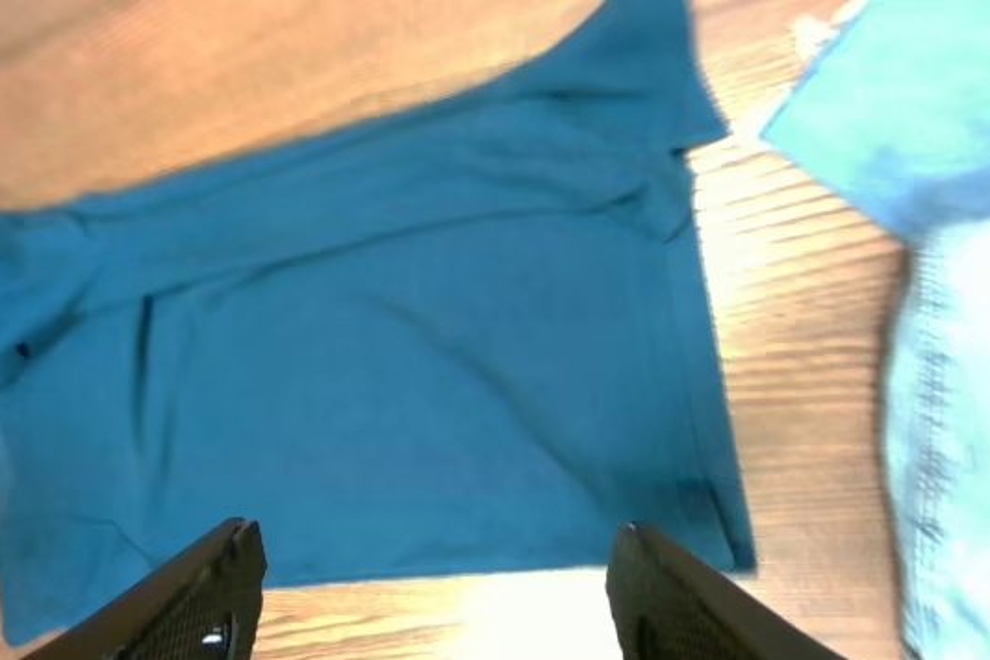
Prompt: How far is the plain mid-blue garment at (351, 340) from the end of the gripper fingers? [cm] A rough figure will do. Digits only.
Response: 36

Prompt: which direction should the robot hand go, and how much, to face the fabric at (903, 119) straight on
[cm] A rough figure will do. Digits only. Positive means right and up.
Response: (25, 4)

Prompt: How far in the gripper's pointing direction does the fabric at (903, 119) lie beyond the fingertips? [cm] A rough figure will do. Digits only.
Response: 27

